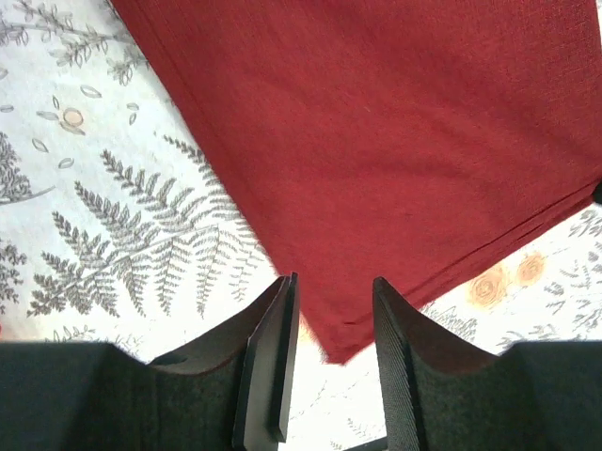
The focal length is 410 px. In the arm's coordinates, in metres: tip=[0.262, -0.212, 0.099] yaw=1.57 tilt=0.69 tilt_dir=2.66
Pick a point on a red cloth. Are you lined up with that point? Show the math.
Red cloth: at (396, 119)
Going straight down, the gripper lands at: (278, 224)
Offset right in the picture ~ 0.069 m
Offset up in the picture ~ 0.057 m
Picture right, in the arm's axes = (cos(yaw), sin(yaw)) = (cos(1.57), sin(1.57)) = (0.001, 1.000)
Picture up, in the arm's axes = (-sin(yaw), cos(yaw)) = (-1.000, 0.001)
Move = offset right * picture right + offset up * picture up = 0.069 * (0.001, 1.000) + 0.057 * (-1.000, 0.001) = (-0.057, 0.069) m
New position = tip + move = (0.262, -0.212) + (-0.057, 0.069) = (0.205, -0.143) m
Length of the move = sqrt((-0.057)**2 + 0.069**2) = 0.089 m
Lined up (within 0.02 m)? 0.089 >= 0.02, so no
